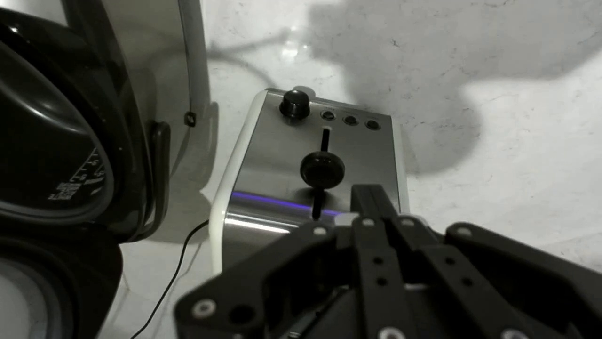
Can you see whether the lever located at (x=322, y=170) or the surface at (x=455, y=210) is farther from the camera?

surface at (x=455, y=210)

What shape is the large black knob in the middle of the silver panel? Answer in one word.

Round

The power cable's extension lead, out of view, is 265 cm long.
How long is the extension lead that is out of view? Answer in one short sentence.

The extension lead is 265 cm long.

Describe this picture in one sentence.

A black robot gripper is held over a silver appliance that looks like a toaster, with a glossy black appliance beside it on a pale counter.

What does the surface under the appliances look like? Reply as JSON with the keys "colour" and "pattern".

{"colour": "whitish grey", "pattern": "faintly marbled"}

